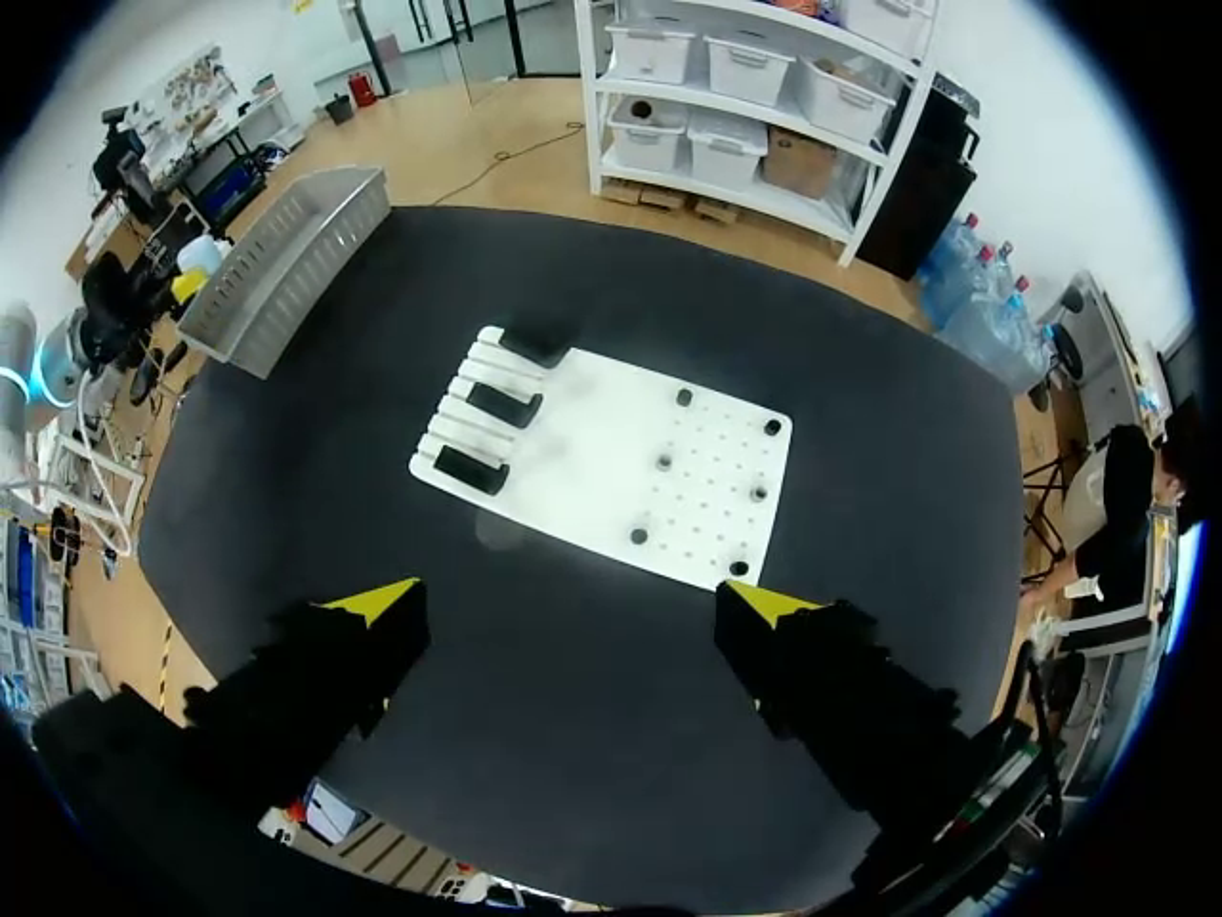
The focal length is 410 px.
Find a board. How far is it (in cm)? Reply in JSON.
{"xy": [611, 447], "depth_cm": 31.9}
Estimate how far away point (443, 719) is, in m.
0.254
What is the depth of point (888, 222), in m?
1.116
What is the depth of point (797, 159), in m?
1.144
